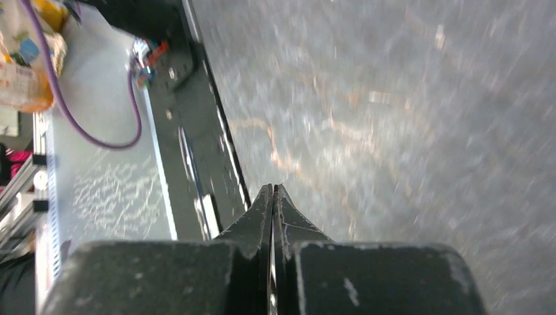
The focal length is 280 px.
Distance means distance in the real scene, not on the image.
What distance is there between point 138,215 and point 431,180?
0.37 metres

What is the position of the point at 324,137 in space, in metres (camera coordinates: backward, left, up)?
(-0.252, -0.042, 0.019)

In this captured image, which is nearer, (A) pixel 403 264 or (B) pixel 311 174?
(A) pixel 403 264

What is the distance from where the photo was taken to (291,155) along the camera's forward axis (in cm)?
26.9

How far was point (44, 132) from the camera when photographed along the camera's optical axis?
65.2 centimetres

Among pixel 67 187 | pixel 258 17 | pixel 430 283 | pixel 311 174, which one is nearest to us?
pixel 430 283

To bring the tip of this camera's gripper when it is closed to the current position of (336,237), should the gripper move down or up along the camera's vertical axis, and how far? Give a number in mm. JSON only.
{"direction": "down", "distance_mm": 49}

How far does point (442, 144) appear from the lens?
19.9 centimetres

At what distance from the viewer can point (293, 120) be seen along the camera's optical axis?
27.2cm

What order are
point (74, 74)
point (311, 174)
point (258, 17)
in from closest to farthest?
point (311, 174) < point (258, 17) < point (74, 74)

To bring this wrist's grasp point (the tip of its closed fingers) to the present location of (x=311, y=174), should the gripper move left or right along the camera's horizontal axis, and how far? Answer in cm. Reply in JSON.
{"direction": "right", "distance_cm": 3.3}

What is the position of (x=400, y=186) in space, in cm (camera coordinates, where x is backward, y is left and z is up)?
(-21.1, -9.3, -2.1)

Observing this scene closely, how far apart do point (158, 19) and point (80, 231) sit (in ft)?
1.26

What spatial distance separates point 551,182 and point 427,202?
0.219ft

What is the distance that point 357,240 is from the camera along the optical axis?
0.739ft

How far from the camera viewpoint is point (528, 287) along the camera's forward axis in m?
0.17

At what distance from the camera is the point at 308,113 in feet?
0.86

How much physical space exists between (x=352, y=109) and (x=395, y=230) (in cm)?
10.2

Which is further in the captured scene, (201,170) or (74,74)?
(74,74)

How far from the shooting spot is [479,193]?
7.23 inches

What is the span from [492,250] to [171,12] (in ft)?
1.39

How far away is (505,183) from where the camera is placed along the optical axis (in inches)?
6.96

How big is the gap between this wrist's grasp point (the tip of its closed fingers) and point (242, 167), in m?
0.16

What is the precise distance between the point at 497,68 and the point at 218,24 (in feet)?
0.97

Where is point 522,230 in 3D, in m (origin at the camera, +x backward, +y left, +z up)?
(-0.170, -0.149, -0.043)

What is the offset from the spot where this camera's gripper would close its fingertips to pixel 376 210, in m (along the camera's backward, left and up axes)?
(-0.070, -0.079, -0.024)

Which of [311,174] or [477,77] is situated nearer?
[477,77]
